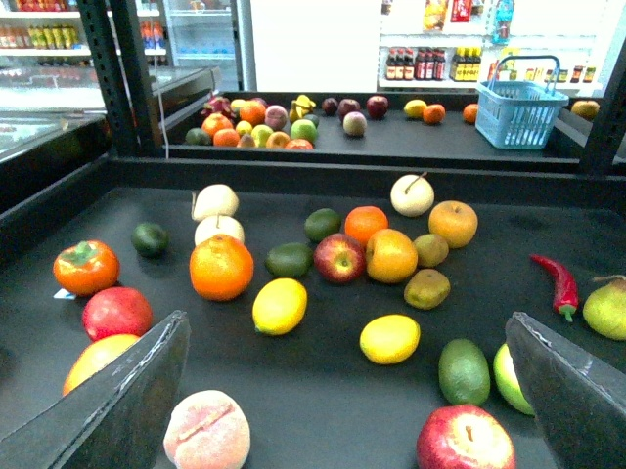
For the TCP to aim directly at the peach at 205,429, the required in-plane correction is 11 cm left and 27 cm down.
